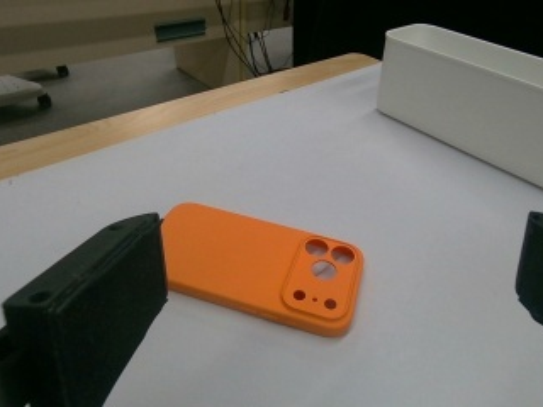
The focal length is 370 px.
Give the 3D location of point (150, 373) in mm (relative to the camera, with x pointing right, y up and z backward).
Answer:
(-65, -92, -203)

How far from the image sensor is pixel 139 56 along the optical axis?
2142 millimetres

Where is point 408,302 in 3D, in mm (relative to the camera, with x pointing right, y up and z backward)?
(93, -68, -243)

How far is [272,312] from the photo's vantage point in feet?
0.74

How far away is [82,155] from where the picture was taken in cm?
35.7

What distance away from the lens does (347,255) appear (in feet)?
0.87

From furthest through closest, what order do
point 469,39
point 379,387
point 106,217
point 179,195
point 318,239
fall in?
point 469,39 → point 179,195 → point 106,217 → point 318,239 → point 379,387

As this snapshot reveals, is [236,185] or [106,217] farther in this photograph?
[236,185]

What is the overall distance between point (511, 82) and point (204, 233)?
30.7cm

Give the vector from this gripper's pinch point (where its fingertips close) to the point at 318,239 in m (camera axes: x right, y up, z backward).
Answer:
(0.015, -0.020, -0.155)

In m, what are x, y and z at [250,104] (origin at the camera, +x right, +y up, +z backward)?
(-0.025, 0.123, -0.460)

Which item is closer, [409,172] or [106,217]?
[106,217]

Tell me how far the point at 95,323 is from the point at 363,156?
34.9 centimetres

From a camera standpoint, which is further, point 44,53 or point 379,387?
point 44,53

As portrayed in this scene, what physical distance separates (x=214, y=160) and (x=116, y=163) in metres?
0.09

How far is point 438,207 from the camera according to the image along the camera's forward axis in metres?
0.32

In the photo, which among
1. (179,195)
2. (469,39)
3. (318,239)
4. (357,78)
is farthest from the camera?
(357,78)

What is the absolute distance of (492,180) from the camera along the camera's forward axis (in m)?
0.36

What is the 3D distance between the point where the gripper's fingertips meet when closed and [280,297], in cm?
13.0

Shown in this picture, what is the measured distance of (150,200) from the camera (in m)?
0.31

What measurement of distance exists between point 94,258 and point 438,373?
208 mm

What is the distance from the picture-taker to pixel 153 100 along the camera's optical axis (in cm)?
173.0

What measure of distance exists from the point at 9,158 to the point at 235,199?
241 millimetres

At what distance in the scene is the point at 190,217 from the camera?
28.3 cm

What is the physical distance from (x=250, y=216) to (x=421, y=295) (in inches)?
5.66

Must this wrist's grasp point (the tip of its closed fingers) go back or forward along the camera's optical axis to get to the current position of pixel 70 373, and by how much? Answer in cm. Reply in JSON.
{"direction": "back", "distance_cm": 5.4}

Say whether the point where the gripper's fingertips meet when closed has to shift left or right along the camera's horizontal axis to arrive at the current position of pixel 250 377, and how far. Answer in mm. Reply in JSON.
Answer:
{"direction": "left", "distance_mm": 31}
